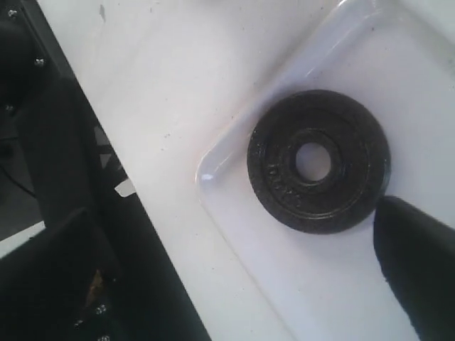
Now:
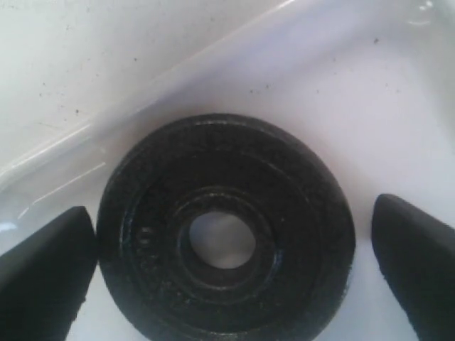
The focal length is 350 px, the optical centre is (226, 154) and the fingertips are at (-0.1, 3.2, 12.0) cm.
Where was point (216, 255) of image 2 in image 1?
[312, 174]
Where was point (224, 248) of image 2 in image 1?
[315, 170]
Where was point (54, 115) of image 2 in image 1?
[222, 122]
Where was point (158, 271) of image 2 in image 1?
[282, 186]
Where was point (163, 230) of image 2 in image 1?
[280, 161]
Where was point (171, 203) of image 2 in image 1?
[282, 145]
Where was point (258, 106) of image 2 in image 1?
[320, 83]
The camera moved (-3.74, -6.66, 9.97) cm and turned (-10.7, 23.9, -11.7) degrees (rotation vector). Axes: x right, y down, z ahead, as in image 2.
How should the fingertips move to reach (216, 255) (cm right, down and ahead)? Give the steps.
Match in image 1: (312, 174)
Lens distortion: small
Corrected for the turn = (312, 174) rotated by (10.7, -23.9, 11.7) degrees = (165, 110)
Shift in y = 110 - 255 = -145 px
Pixels from centre = 110 - 154 = -44 px
Depth = (focal length * move down - pixels from centre * move ahead) / shift = (350 * (-6.66) - (-44) * 9.97) / (-145) = (-2331 - (-438.68)) / (-145) = -1892.32 / (-145) = 13.1 cm
Right of the camera = (x - centre x) * depth / focal length = (216 - 226) * 13.1 / 350 = -0.4 cm
Down from the camera = (y - centre y) * depth / focal length = (255 - 154) * 13.1 / 350 = 3.8 cm
Offset = (right, down, depth) - fingertips = (-0.4, 3.8, 13.1) - (-0.1, 3.2, 12.0) = (-0.3, 0.6, 1.1) cm
Between the fingers? maybe
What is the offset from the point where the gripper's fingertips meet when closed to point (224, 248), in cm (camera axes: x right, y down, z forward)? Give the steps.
Match in image 1: (315, 170)
Lens distortion: small
Corrected for the turn = (315, 170) rotated by (10.7, -23.9, 11.7) degrees = (169, 107)
Shift in y = 107 - 248 = -141 px
Pixels from centre = 107 - 154 = -47 px
Depth = (focal length * move down - pixels from centre * move ahead) / shift = (350 * (-6.66) - (-47) * 9.97) / (-141) = (-2331 - (-468.59)) / (-141) = -1862.41 / (-141) = 13.2 cm
Right of the camera = (x - centre x) * depth / focal length = (224 - 226) * 13.2 / 350 = -0.1 cm
Down from the camera = (y - centre y) * depth / focal length = (248 - 154) * 13.2 / 350 = 3.5 cm
Offset = (right, down, depth) - fingertips = (-0.1, 3.5, 13.2) - (-0.1, 3.2, 12.0) = (0.0, 0.3, 1.2) cm
Between the fingers? maybe
